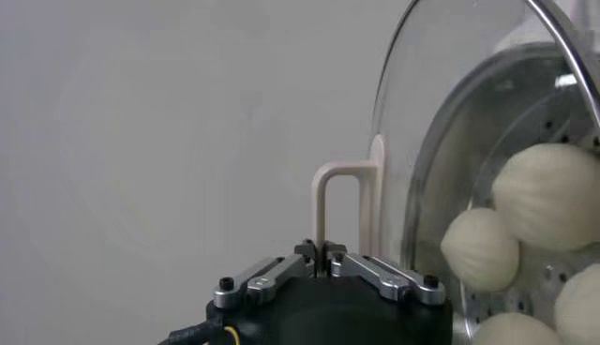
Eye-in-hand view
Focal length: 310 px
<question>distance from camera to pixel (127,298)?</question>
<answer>~54.0 cm</answer>
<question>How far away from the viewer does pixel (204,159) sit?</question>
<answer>~53.7 cm</answer>
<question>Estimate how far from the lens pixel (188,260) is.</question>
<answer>~53.8 cm</answer>
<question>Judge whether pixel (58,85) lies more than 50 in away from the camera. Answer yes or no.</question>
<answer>No</answer>
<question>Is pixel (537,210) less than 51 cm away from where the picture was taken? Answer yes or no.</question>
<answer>Yes</answer>
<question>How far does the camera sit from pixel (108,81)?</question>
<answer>~53.9 cm</answer>
